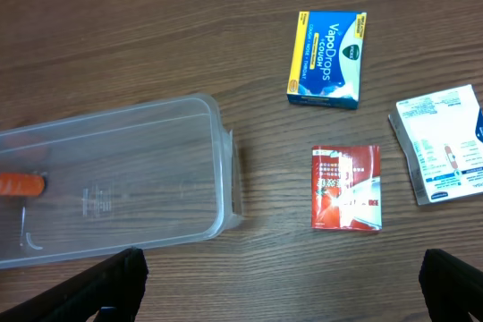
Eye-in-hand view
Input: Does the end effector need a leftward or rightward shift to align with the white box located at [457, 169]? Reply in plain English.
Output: The lateral correction needed for the white box located at [457, 169] is to the right.
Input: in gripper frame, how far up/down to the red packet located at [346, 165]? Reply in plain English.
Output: For the arm to point straight at the red packet located at [346, 165], its up/down shift in the end effector's frame is 6.0 cm down.
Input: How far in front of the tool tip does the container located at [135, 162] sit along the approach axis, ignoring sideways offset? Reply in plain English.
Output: Depth-wise, along the approach, the container located at [135, 162] lies in front of the fingers by 26.6 cm.
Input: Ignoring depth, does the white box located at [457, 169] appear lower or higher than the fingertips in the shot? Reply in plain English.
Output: The white box located at [457, 169] is higher in the shot.
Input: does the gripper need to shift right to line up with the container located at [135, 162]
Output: no
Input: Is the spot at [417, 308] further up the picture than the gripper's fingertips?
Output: No.
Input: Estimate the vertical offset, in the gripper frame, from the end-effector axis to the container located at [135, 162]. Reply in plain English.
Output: The gripper's vertical error to the container located at [135, 162], expressed in its own frame, is 8.7 cm down.
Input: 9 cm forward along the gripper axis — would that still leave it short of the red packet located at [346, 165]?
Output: yes
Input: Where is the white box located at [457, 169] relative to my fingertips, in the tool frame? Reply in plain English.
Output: Measured from the fingertips in the end effector's frame, the white box located at [457, 169] lies 17.0 cm to the right, 5.2 cm down and 17.8 cm forward.
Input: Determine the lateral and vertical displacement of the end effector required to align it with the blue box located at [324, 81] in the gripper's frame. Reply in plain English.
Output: Relative to where the gripper currently aims, the blue box located at [324, 81] lies 4.9 cm to the right and 1.5 cm up.
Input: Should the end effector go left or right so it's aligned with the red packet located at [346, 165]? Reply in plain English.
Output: Relative to the gripper, the red packet located at [346, 165] is on the right.
